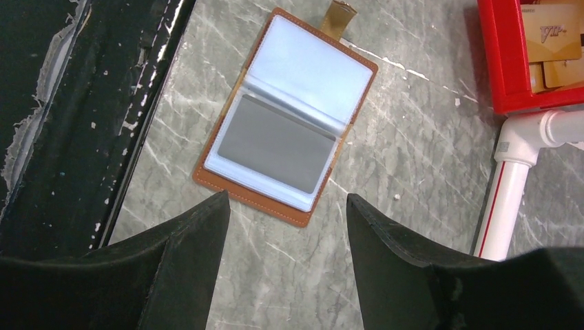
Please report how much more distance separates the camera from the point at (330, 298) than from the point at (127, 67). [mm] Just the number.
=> 39
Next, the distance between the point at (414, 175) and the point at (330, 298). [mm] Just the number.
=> 138
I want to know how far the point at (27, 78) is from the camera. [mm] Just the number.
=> 214
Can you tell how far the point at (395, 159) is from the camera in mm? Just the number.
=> 279
